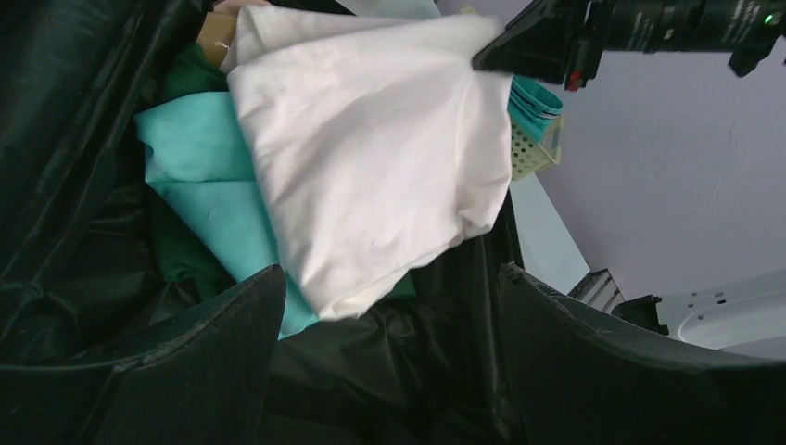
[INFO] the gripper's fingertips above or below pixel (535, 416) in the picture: Above.
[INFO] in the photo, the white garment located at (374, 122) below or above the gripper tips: Above.
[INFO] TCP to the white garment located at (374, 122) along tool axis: 0.19 m.
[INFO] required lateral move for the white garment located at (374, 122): Left.
